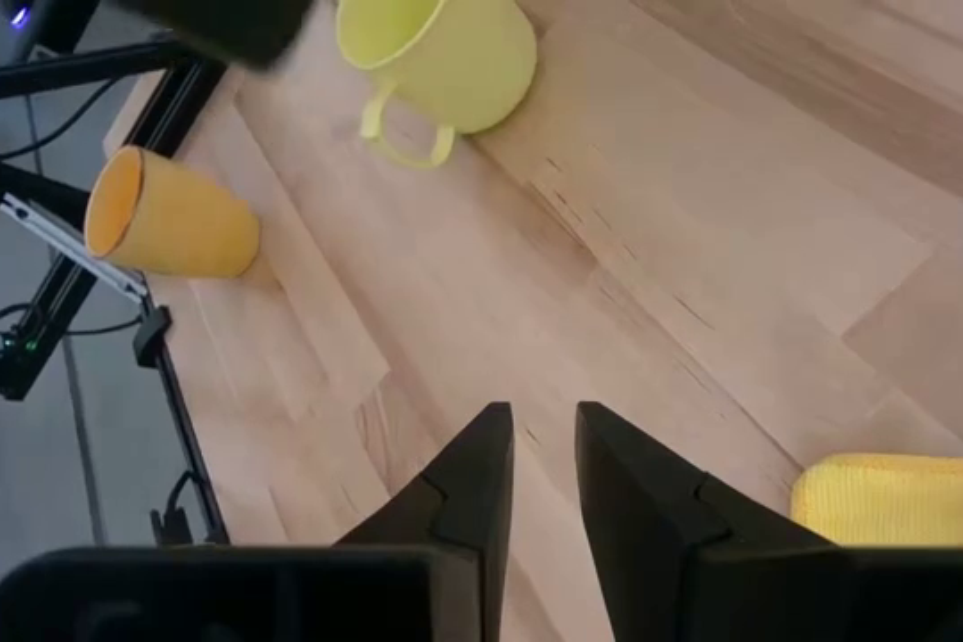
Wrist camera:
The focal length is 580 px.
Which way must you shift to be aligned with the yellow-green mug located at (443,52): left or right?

left

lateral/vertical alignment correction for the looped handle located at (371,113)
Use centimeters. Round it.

left: 8 cm, up: 5 cm

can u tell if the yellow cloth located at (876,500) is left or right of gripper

right

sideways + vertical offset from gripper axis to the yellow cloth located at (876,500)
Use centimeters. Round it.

right: 13 cm, down: 8 cm

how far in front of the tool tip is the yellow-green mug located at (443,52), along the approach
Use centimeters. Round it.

23 cm

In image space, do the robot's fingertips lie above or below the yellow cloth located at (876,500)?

above

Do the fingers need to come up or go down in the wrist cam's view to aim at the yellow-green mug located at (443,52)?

up

